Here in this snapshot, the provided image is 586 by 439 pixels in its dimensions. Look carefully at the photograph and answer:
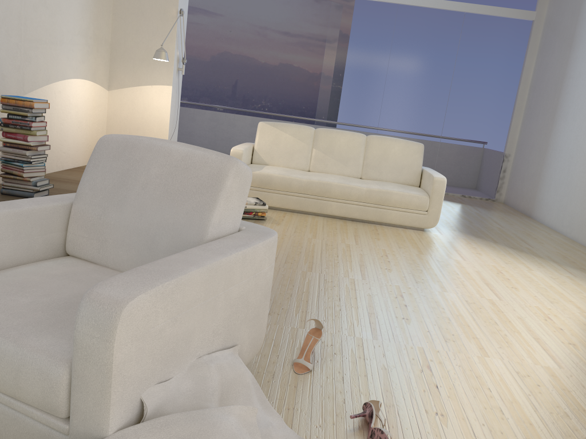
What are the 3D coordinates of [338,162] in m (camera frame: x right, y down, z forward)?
(0.50, -0.63, 5.55)

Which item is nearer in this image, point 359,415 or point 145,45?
point 359,415

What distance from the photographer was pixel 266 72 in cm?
1341

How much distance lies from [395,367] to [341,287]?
96cm

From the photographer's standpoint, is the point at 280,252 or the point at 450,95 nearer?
the point at 280,252

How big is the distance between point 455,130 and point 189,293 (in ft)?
24.0

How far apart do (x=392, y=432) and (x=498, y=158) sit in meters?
7.05

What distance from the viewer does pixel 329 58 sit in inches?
308

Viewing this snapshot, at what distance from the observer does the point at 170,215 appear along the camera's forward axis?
175 centimetres

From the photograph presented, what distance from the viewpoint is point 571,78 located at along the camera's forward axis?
631 cm

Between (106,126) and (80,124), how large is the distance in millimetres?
605

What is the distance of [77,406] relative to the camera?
47.8 inches

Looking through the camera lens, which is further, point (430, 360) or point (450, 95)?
point (450, 95)

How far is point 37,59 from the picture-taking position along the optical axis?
420 centimetres

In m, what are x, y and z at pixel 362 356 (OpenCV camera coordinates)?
(0.31, 0.61, 2.26)

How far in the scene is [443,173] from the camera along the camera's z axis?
8.06 metres

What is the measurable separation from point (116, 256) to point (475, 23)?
24.1 feet

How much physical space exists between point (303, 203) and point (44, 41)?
2699 millimetres

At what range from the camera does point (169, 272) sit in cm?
133

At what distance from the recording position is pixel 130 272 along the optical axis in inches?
51.0

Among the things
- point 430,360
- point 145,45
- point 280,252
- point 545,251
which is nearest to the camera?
point 430,360

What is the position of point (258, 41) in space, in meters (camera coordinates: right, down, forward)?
(-0.89, -4.58, 13.03)

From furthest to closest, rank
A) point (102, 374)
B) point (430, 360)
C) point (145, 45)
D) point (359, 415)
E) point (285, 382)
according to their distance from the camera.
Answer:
point (145, 45), point (430, 360), point (285, 382), point (359, 415), point (102, 374)
